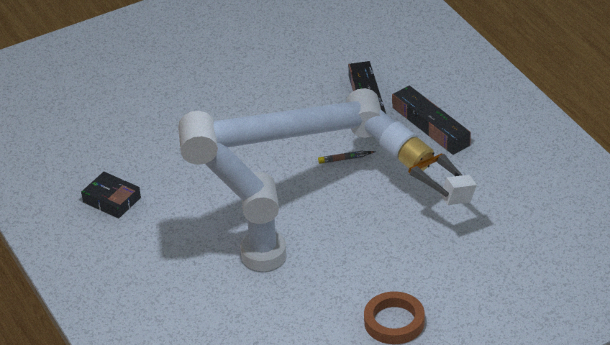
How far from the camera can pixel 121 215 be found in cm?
334.4

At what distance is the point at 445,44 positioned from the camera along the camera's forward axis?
371.5 centimetres

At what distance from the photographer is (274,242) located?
10.510 ft

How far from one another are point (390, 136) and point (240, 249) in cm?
35.5

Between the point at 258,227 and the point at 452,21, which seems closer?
the point at 258,227

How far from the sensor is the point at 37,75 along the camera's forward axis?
3.69 metres

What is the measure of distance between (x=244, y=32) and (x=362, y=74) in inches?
13.06

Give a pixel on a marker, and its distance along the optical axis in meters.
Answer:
(344, 156), 3.434 meters

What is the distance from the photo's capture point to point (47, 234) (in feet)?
10.87

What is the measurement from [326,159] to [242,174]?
386mm

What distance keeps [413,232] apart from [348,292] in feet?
0.66

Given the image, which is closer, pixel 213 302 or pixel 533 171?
pixel 213 302

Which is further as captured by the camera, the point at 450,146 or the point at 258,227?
the point at 450,146

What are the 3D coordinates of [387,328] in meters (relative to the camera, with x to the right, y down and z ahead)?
(0.147, 0.280, 3.057)

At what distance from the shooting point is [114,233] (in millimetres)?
3308

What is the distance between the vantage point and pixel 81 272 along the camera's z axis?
10.600 feet

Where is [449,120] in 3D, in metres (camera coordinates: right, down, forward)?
(0.294, -0.106, 3.464)

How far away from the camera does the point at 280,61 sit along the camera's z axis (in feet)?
12.12
